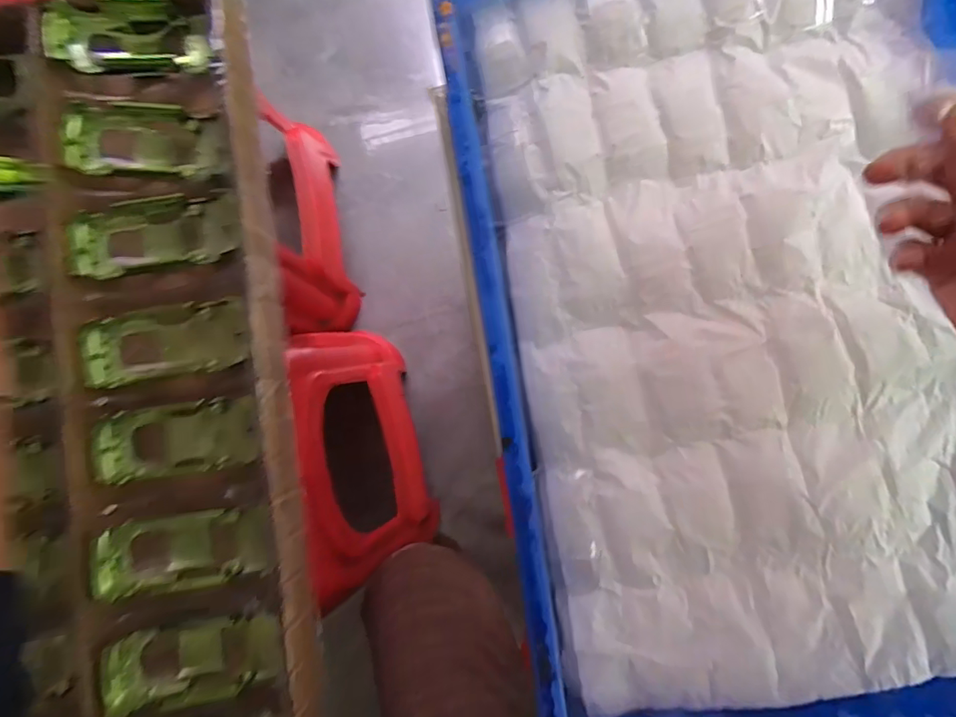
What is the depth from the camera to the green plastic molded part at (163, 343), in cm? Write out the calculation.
Opposite edges: (81, 357), (247, 328)
Real size parallel to the image plane ≈ 13.4 cm
Size in pixels = √((247 − 81)² + (357 − 328)²) = 169 px
Focal length ≈ 530 px
Depth = focal length × real size / size in pixels = 530 × 13.4 / 169 = 42.0 cm
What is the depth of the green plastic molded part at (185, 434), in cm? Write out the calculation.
Opposite edges: (91, 452), (256, 428)
Real size parallel to the image plane ≈ 13.1 cm
Size in pixels = √((256 − 91)² + (452 − 428)²) = 167 px
Depth = focal length × real size / size in pixels = 530 × 13.1 / 167 = 41.6 cm
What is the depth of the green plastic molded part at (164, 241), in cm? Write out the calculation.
Opposite edges: (69, 248), (238, 221)
Real size parallel to the image plane ≈ 13.7 cm
Size in pixels = √((238 − 69)² + (248 − 221)²) = 171 px
Depth = focal length × real size / size in pixels = 530 × 13.7 / 171 = 42.5 cm
